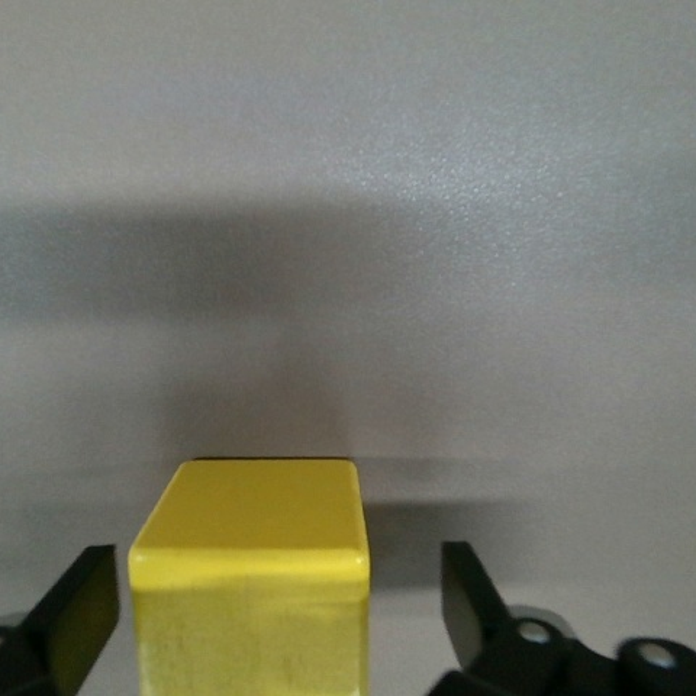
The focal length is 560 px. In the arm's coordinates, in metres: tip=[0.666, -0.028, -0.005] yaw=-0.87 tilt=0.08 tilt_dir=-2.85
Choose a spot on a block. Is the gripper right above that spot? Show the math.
Block: at (255, 538)
Going straight down, the gripper lands at: (279, 554)
Error right in the image ≈ -0.001 m
Error up in the image ≈ 0.028 m
Image right, in the arm's axes = (cos(yaw), sin(yaw)) = (cos(-0.87), sin(-0.87)) = (0.645, -0.764)
Image up, in the arm's axes = (-sin(yaw), cos(yaw)) = (0.764, 0.645)
Move = error right * image right + error up * image up = -0.001 * (0.645, -0.764) + 0.028 * (0.764, 0.645) = (0.021, 0.019) m
Target = tip + move = (0.666, -0.028) + (0.021, 0.019) = (0.687, -0.009) m
Length of the move = sqrt(0.021^2 + 0.019^2) = 0.028 m
Lined up (within 0.02 m)? 0.028 >= 0.02, so no
